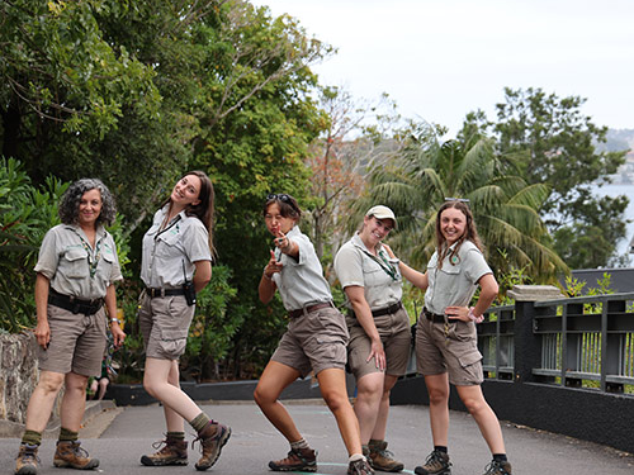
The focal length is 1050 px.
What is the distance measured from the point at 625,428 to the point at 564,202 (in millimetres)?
51961

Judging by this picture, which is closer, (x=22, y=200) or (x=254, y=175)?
(x=22, y=200)

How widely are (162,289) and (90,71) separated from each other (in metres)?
5.93

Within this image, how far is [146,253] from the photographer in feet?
22.5

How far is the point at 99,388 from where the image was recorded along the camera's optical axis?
1669 centimetres

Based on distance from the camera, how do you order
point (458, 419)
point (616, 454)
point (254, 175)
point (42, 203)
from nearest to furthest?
point (616, 454) < point (42, 203) < point (458, 419) < point (254, 175)

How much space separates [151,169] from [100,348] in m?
13.1

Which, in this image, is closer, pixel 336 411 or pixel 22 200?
pixel 336 411

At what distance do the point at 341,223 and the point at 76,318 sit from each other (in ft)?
110

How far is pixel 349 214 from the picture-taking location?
129ft

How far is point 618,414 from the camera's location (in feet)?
30.5

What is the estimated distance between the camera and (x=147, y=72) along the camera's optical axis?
45.4 feet

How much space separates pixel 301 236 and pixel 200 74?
18.2 metres

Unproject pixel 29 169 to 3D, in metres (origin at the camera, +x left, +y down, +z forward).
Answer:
(5.15, -1.23, 18.86)

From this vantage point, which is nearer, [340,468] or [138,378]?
[340,468]

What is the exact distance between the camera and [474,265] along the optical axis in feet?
21.8

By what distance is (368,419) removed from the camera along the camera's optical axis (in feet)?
22.3

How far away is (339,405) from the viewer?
6367 millimetres

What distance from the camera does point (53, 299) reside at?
654cm

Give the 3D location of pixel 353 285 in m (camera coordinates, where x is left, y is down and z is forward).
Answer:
(-0.23, 0.31, 6.74)

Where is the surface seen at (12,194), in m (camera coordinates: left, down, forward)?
(3.05, -0.43, 10.52)

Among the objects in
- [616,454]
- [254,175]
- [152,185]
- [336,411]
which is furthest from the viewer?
[254,175]

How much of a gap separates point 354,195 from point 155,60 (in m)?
23.1
